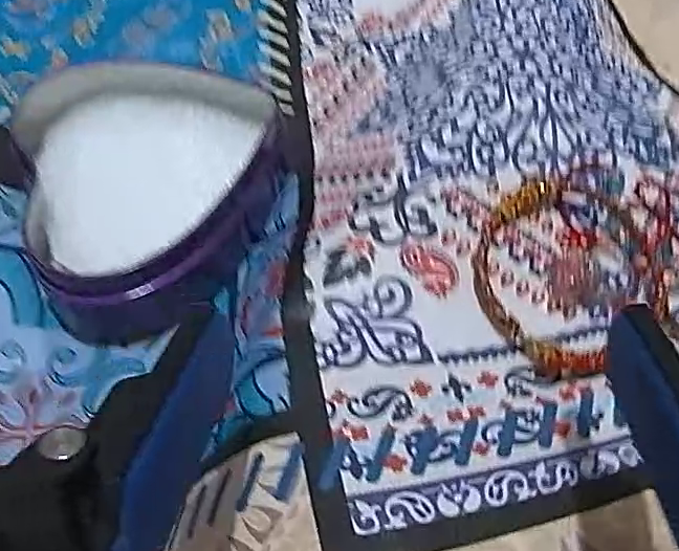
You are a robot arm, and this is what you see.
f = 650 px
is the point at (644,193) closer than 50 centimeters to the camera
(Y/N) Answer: Y.
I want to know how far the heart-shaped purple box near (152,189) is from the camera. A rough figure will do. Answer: Roughly 20 centimeters.
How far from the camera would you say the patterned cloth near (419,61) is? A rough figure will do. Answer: Roughly 25 centimeters.
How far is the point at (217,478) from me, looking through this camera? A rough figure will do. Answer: Roughly 15 centimeters.
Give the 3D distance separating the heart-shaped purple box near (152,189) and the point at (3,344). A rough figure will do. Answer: Roughly 7 centimeters.
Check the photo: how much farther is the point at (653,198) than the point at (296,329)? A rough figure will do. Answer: Roughly 3 centimeters.
